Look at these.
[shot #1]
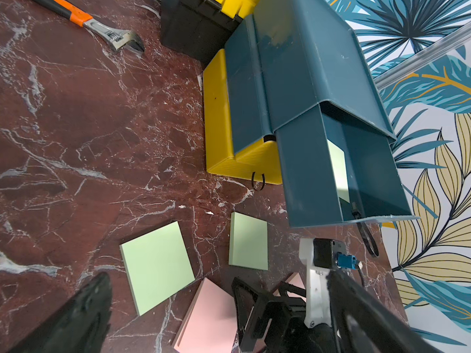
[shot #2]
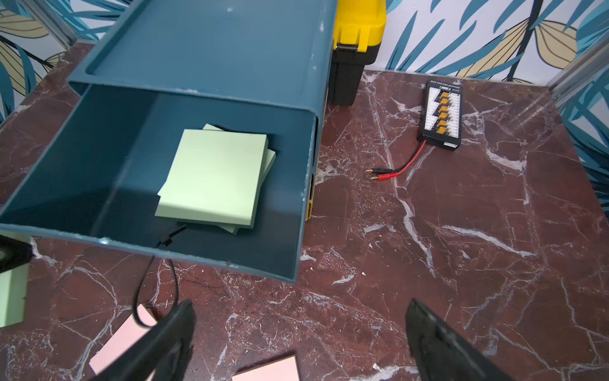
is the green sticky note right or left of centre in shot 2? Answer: left
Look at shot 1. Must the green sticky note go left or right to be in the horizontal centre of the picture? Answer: right
